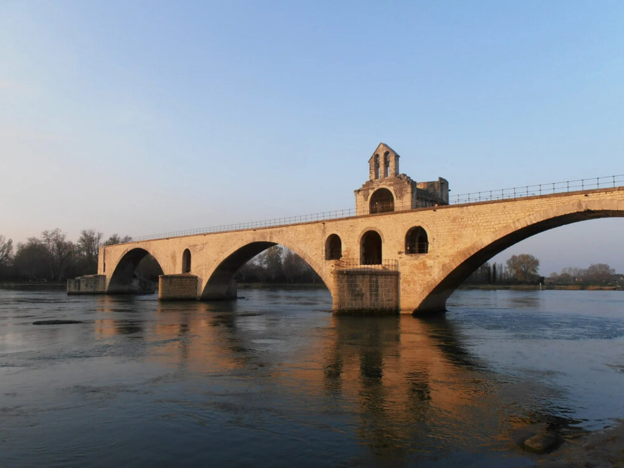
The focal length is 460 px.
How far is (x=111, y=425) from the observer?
7397 millimetres

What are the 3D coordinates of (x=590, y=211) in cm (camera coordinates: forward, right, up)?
(1950, 1188, 95)

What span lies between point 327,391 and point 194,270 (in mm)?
38601

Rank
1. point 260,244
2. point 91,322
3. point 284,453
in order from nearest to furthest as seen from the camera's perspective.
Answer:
point 284,453
point 91,322
point 260,244

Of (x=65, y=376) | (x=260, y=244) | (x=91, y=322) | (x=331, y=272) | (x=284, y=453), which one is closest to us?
(x=284, y=453)

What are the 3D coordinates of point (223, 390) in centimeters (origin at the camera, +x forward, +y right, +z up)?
(966, -189, -334)

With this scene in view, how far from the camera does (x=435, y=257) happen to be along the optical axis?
2475cm

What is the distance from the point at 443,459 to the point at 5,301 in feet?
149

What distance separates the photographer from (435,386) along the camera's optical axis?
10138 millimetres

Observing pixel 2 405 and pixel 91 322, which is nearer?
pixel 2 405

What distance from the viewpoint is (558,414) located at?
318 inches

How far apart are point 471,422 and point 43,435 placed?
22.3 feet

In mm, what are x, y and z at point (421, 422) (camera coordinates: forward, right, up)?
(7563, 1822, -3140)

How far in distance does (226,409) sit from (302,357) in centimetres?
536

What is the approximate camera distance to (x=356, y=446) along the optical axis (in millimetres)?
6510

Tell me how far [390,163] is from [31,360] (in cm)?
2487

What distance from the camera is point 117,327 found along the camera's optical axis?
21.7 meters

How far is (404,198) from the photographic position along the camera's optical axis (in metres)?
30.7

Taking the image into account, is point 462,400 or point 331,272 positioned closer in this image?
point 462,400

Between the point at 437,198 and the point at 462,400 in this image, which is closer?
the point at 462,400

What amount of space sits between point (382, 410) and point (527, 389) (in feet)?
12.4

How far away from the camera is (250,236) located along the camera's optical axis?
130 feet

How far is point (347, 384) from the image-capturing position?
1023 cm
